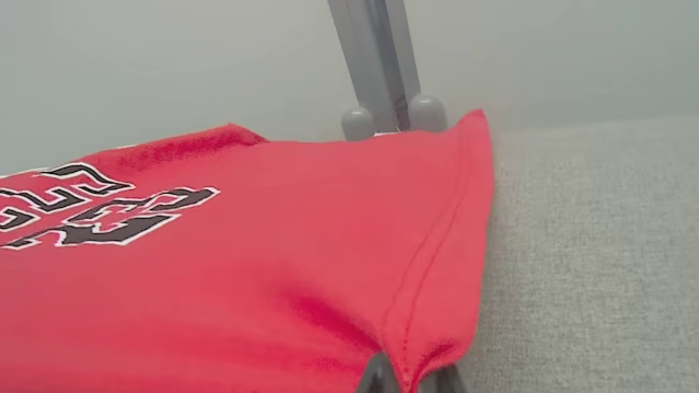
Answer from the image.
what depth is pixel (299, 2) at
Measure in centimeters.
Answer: It's roughly 58.0cm from the lens.
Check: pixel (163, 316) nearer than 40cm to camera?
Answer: yes
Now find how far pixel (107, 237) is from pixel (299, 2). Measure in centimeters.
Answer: Around 38.6cm, point to point.
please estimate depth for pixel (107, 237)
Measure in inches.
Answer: The camera is 10.1in from pixel (107, 237).
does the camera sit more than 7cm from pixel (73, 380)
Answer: yes
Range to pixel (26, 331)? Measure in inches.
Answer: Around 7.3in.
